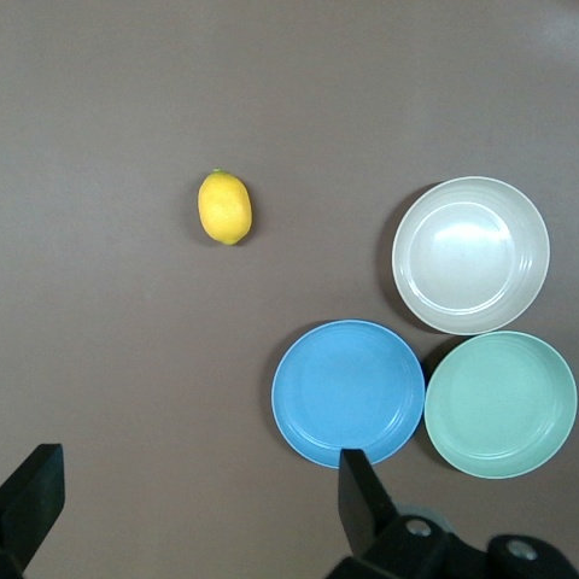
**Question:** How far forward of the tool tip is the small oval bright yellow lemon, along the tool axis? Measure in millimeters.
**Answer:** 391 mm

**Question:** Tell me how to nudge the arm so it's aiming right at the small oval bright yellow lemon. Measure in millimeters.
**Answer:** 0 mm to the right, 140 mm up

